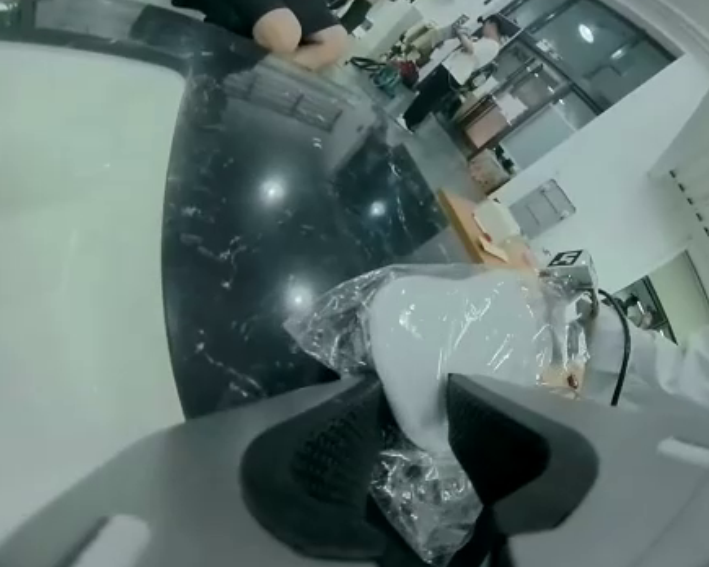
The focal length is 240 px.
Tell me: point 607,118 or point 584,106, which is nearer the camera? Point 607,118 is closest.
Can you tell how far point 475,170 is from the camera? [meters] Looks like 3.5 m.
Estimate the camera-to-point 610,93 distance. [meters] Looks like 1.9 m.
